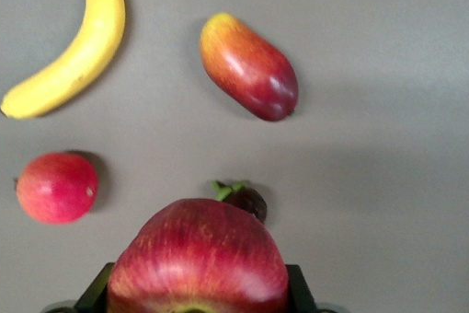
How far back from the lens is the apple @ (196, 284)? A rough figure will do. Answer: 11 cm or so.
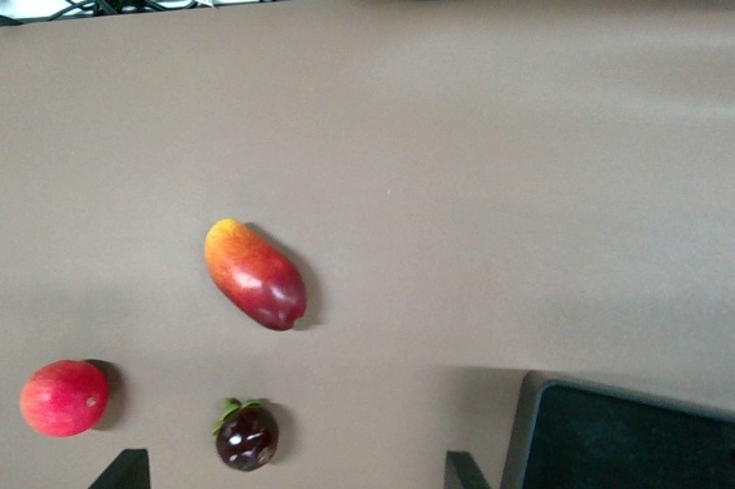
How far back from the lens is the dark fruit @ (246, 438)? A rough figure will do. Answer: 45 cm or so.
